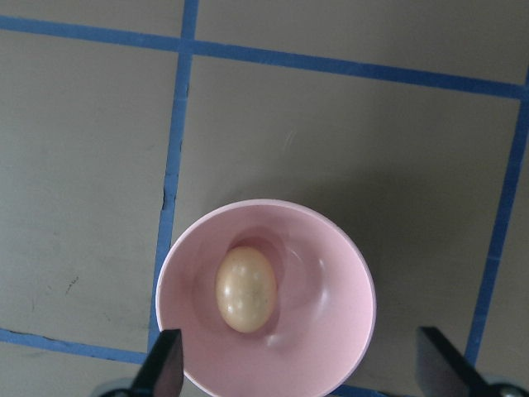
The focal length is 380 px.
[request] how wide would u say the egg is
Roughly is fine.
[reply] About 41 mm
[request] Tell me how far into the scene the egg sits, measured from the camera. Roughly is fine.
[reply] About 255 mm
